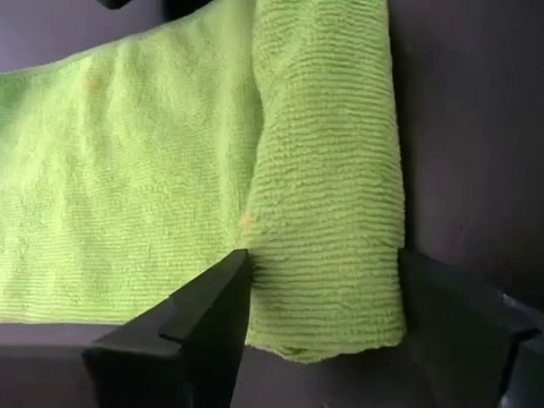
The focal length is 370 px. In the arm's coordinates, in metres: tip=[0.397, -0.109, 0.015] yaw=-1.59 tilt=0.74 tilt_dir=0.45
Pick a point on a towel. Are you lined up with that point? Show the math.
Towel: pixel (193, 143)
Going straight down, the gripper lands at: (322, 270)
Error right in the picture ≈ -0.060 m
Error up in the picture ≈ 0.060 m
Picture right, in the arm's axes = (cos(yaw), sin(yaw)) = (cos(-1.59), sin(-1.59)) = (-0.019, -1.000)
Picture up, in the arm's axes = (-sin(yaw), cos(yaw)) = (1.000, -0.019)
Move = error right * picture right + error up * picture up = -0.060 * (-0.019, -1.000) + 0.060 * (1.000, -0.019) = (0.061, 0.059) m
Goal = tip + move = (0.397, -0.109) + (0.061, 0.059) = (0.458, -0.050) m
Distance to move = sqrt(0.061^2 + 0.059^2) = 0.085 m
Lined up (within 0.02 m)? 0.085 >= 0.02, so no
